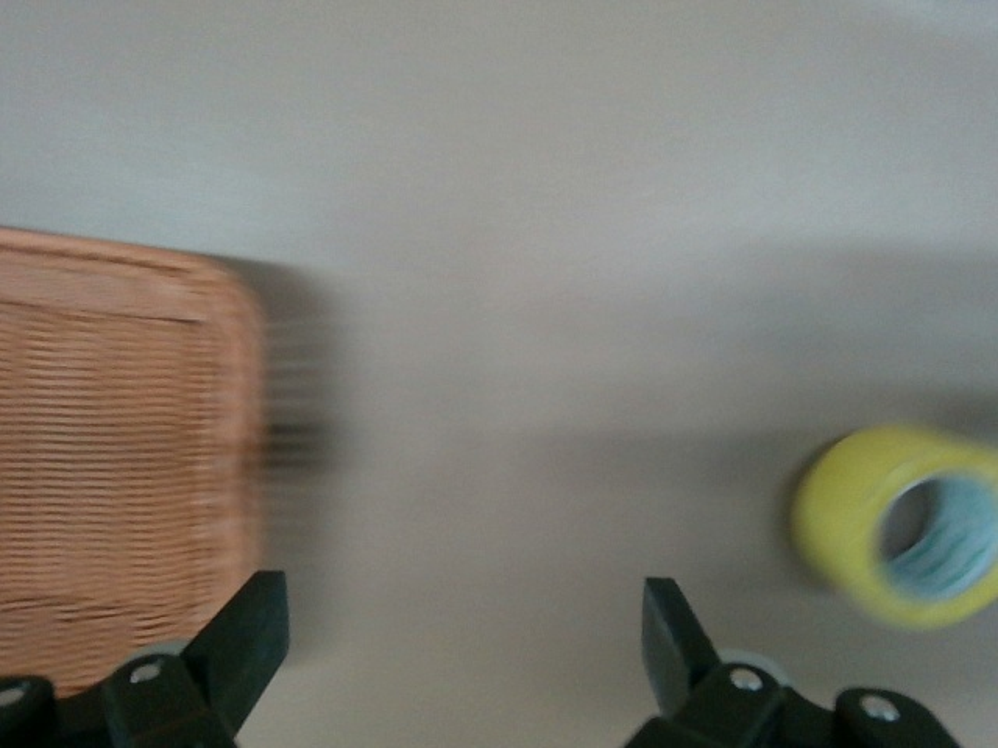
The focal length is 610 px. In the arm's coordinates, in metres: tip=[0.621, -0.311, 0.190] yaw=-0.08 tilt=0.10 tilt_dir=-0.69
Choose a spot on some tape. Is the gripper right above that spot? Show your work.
Tape: at (941, 580)
Going straight down, the gripper lands at: (460, 440)
Gap right in the picture ≈ 0.276 m
Gap up in the picture ≈ -0.086 m
Picture right, in the arm's axes = (cos(yaw), sin(yaw)) = (cos(-0.08), sin(-0.08)) = (0.997, -0.080)
Picture up, in the arm's axes = (-sin(yaw), cos(yaw)) = (0.080, 0.997)
Move = gap right * picture right + gap up * picture up = 0.276 * (0.997, -0.080) + (-0.086) * (0.080, 0.997) = (0.268, -0.108) m
New position = tip + move = (0.621, -0.311) + (0.268, -0.108) = (0.889, -0.419) m
Length of the move = sqrt(0.268^2 + (-0.108)^2) = 0.289 m
Lined up (within 0.02 m)? 0.289 >= 0.02, so no
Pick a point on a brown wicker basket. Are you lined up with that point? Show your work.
Brown wicker basket: at (130, 343)
Going straight down, the gripper lands at: (460, 440)
Gap right in the picture ≈ -0.176 m
Gap up in the picture ≈ 0.063 m
Picture right, in the arm's axes = (cos(yaw), sin(yaw)) = (cos(-0.08), sin(-0.08)) = (0.997, -0.080)
Picture up, in the arm's axes = (-sin(yaw), cos(yaw)) = (0.080, 0.997)
Move = gap right * picture right + gap up * picture up = -0.176 * (0.997, -0.080) + 0.063 * (0.080, 0.997) = (-0.170, 0.077) m
New position = tip + move = (0.621, -0.311) + (-0.170, 0.077) = (0.451, -0.234) m
Length of the move = sqrt((-0.170)^2 + 0.077^2) = 0.187 m
Lined up (within 0.02 m)? 0.187 >= 0.02, so no
